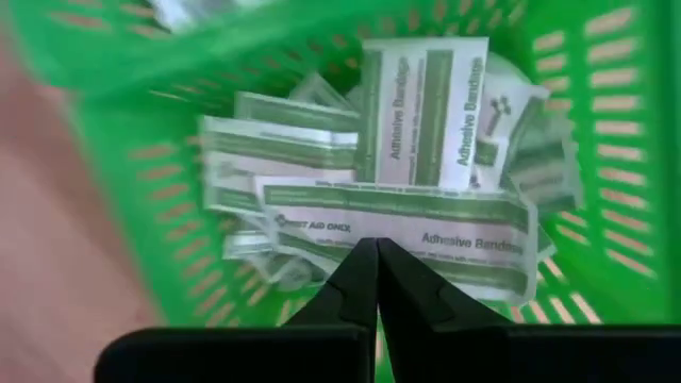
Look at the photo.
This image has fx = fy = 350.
<question>Suppose the robot picks up the thin packet near [261, 107], then the white printed packet near [421, 72]. Which way does its hand move between the picks, left or right?</question>
<answer>right</answer>
<question>If the thin packet near [261, 107] were in the middle of the frame, which direction, right or left, would the camera turn to put the white printed packet near [421, 72] there instead?</question>
<answer>right</answer>
<question>Which vertical line of a 3x3 composition grid lies farther from the green bin near [147, 78]: right or left?</question>
<answer>right</answer>
<question>Which way should the green bin near [147, 78] slide to get farther from the centre of the photo, left or right?</question>
<answer>left</answer>
